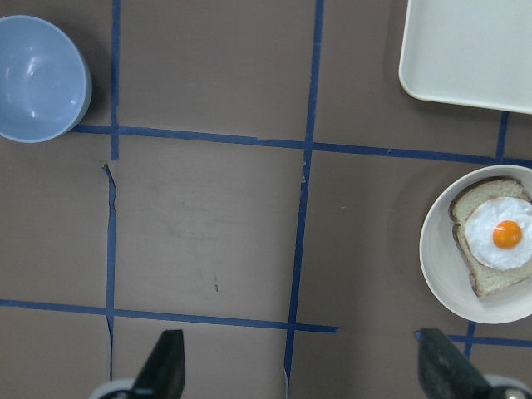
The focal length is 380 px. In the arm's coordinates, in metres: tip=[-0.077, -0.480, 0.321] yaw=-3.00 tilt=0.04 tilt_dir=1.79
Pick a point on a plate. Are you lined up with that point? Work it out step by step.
Plate: pixel (444, 268)
Spot straight below the gripper: (277, 208)
Offset right in the image ≈ 0.209 m
Offset up in the image ≈ -0.075 m
Image right, in the arm's axes = (cos(yaw), sin(yaw)) = (cos(-3.00), sin(-3.00)) = (-0.990, -0.141)
Image up, in the arm's axes = (-sin(yaw), cos(yaw)) = (0.141, -0.990)
Move = offset right × image right + offset up × image up = 0.209 × (-0.990, -0.141) + (-0.075) × (0.141, -0.990) = (-0.217, 0.045) m
Goal = tip + move = (-0.077, -0.480) + (-0.217, 0.045) = (-0.294, -0.435) m
Distance to move = √((-0.217)² + 0.045²) = 0.222 m
Lined up (within 0.02 m)? 0.222 ≥ 0.02, so no
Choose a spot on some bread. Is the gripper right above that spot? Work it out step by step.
Bread: pixel (488, 280)
Spot straight below the gripper: (277, 208)
Offset right in the image ≈ 0.267 m
Offset up in the image ≈ -0.093 m
Image right, in the arm's axes = (cos(yaw), sin(yaw)) = (cos(-3.00), sin(-3.00)) = (-0.990, -0.141)
Image up, in the arm's axes = (-sin(yaw), cos(yaw)) = (0.141, -0.990)
Move = offset right × image right + offset up × image up = 0.267 × (-0.990, -0.141) + (-0.093) × (0.141, -0.990) = (-0.277, 0.054) m
Goal = tip + move = (-0.077, -0.480) + (-0.277, 0.054) = (-0.354, -0.426) m
Distance to move = √((-0.277)² + 0.054²) = 0.282 m
Lined up (within 0.02 m)? 0.282 ≥ 0.02, so no
